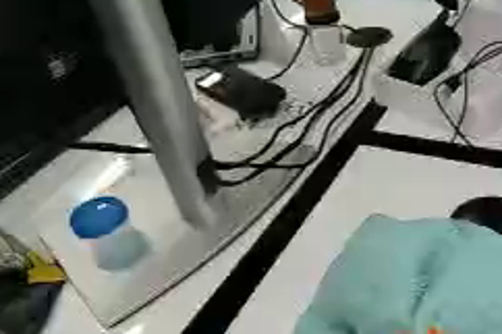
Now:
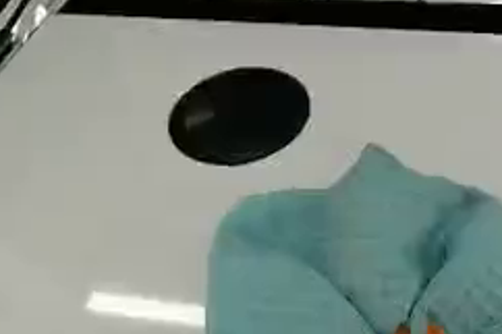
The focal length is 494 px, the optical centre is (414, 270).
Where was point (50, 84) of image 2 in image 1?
[370, 190]
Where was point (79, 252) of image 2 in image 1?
hidden
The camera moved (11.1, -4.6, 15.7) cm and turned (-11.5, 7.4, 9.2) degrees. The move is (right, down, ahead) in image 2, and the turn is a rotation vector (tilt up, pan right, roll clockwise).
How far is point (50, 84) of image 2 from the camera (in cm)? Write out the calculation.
Same point in image 1: (370, 190)
Lens distortion: small
Corrected for the turn = (370, 190) rotated by (11.5, -7.4, -9.2) degrees = (279, 95)
Parallax in x = 279 - 50 = 229 px
Pixels from centre = 279 - 414 = -135 px
Depth = (focal length * move right - pixels from centre * move ahead) / parallax = (494 * 11.1 - (-135) * 15.7) / 229 = (5483.4 - (-2119.5)) / 229 = 7602.9 / 229 = 33.2 cm
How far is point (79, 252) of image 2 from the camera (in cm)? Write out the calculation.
Same point in image 1: hidden, so can't triangulate
Estimated depth ~ 25.8 cm
